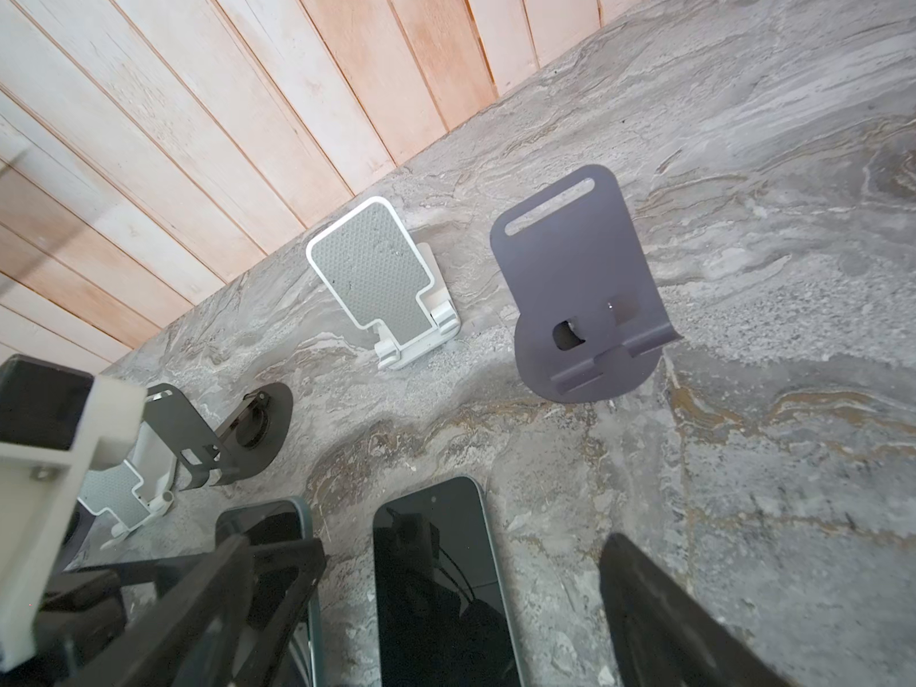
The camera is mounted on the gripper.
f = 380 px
Input: Gripper needs to go left or right to reach the purple stand seen at 585,285?
Output: Right
Input: Along the direction of approach, how far does the purple stand seen at 585,285 lie ahead of the tips in centimetres?
Output: 10.5 centimeters
Input: How much up or down, in gripper terms, separates the jaws' aim from the purple stand seen at 585,285 in centimetres?
Output: Up: 2.8 centimeters
